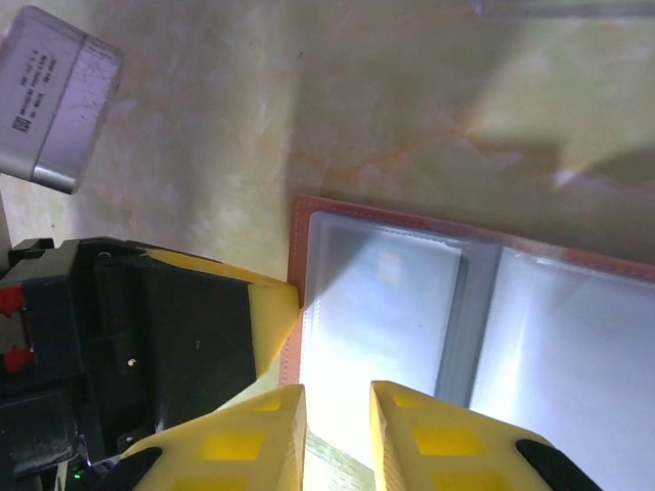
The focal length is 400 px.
**Between the spot at pixel (x=624, y=335) and the spot at pixel (x=462, y=166), what's closest to the camera? Tell me briefly.**
The spot at pixel (x=624, y=335), by the look of it.

**Estimate the distance from the camera to the spot at pixel (x=39, y=55). (Unit: meters) Answer in a sentence.**
It's about 0.099 metres away.

**Is the camera more than 0.07 metres away from the spot at pixel (x=591, y=39)? Answer yes or no.**
yes

**What's the straight distance from the spot at pixel (x=559, y=52) over to the spot at pixel (x=591, y=39)? (Unit: meters) Tell me briefly.**
approx 0.008 metres

**Are the camera and the spot at pixel (x=559, y=52) less than 0.064 metres apart? Answer yes or no.**
no

